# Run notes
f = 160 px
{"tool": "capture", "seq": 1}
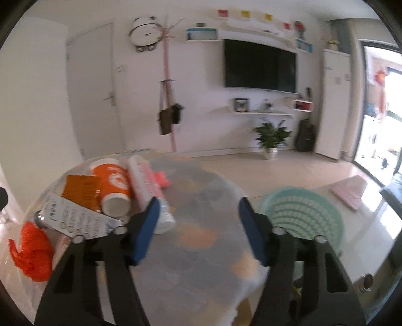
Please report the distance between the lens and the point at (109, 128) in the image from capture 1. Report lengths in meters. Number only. 1.73
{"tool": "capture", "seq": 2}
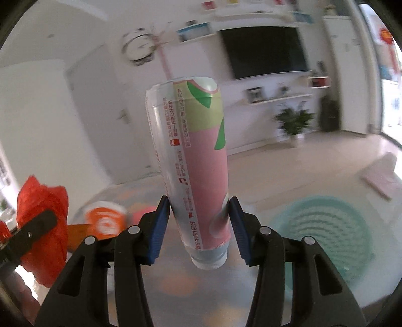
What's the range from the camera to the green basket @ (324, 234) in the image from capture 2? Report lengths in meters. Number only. 0.29
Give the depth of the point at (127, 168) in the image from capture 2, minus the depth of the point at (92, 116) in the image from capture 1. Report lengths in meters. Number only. 0.48
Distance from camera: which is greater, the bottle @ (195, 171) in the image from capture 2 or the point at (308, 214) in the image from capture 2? point at (308, 214) in the image from capture 2
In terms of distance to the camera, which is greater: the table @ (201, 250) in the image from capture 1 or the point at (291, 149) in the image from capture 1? point at (291, 149) in the image from capture 1
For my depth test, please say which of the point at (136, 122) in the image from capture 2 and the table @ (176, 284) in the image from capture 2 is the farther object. point at (136, 122) in the image from capture 2
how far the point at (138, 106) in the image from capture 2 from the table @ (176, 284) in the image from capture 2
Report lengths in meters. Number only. 1.88
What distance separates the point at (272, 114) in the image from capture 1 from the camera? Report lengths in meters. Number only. 1.84
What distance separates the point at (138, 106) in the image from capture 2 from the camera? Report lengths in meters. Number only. 1.67
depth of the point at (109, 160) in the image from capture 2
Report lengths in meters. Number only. 2.04
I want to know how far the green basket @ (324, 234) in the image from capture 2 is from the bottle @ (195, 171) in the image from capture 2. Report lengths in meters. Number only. 0.45
